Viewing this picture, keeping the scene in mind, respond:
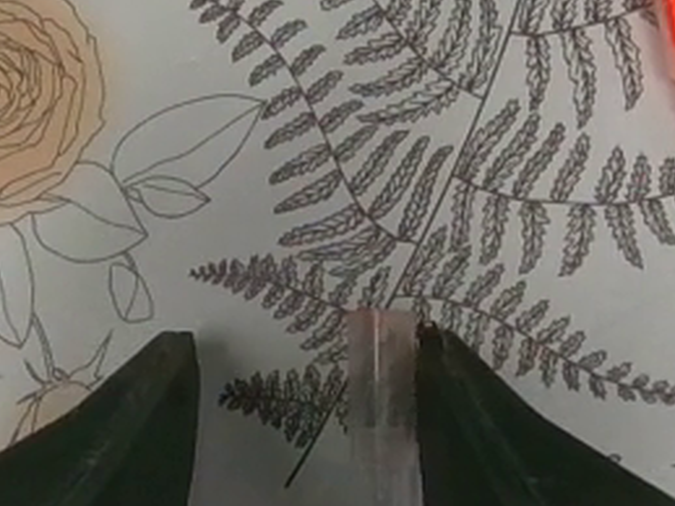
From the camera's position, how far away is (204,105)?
160 mm

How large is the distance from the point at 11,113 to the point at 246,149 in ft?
0.125

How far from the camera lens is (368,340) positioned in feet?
0.510

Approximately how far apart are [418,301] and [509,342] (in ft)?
0.049

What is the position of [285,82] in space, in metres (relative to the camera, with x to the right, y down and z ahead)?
(-0.008, -0.027, 0.160)

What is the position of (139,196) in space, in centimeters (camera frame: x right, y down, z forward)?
(-3.1, -0.9, 15.9)

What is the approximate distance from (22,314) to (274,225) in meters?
0.041

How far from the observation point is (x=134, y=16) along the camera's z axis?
0.532ft

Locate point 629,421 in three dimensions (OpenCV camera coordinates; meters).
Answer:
(0.043, 0.025, 0.153)

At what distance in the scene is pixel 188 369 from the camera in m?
0.136

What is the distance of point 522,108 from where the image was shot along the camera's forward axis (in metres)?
0.159

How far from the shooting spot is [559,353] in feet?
0.507

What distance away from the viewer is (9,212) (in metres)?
0.159

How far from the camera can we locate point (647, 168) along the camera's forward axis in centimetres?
15.8

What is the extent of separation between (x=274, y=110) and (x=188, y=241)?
0.024 meters

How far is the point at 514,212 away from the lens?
15.7cm

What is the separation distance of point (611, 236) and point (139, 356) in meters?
0.073

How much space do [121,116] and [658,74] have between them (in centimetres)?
8.4
